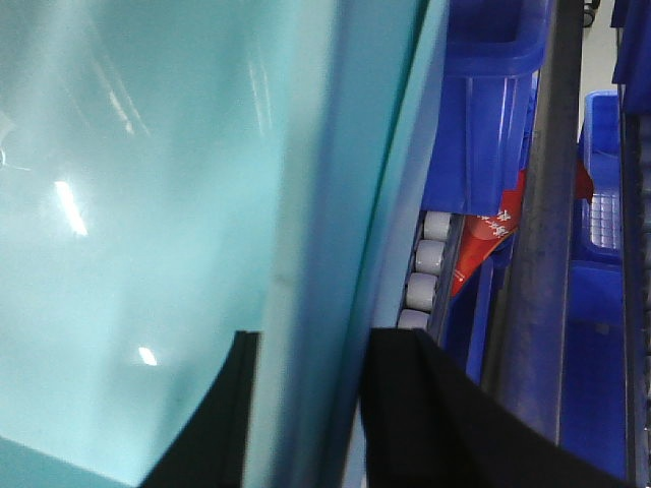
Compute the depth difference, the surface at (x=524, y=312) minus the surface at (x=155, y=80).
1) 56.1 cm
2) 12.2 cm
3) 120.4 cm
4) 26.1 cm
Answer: 2)
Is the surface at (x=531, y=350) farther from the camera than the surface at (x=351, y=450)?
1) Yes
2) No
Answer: 1)
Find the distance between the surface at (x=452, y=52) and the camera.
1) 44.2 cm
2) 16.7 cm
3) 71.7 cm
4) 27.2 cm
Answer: 4)
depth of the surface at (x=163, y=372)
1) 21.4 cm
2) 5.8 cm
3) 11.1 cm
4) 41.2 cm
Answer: 1)
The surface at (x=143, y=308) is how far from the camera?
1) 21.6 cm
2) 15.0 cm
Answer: 1)
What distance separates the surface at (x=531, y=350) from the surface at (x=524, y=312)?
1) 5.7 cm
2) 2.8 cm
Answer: 2)
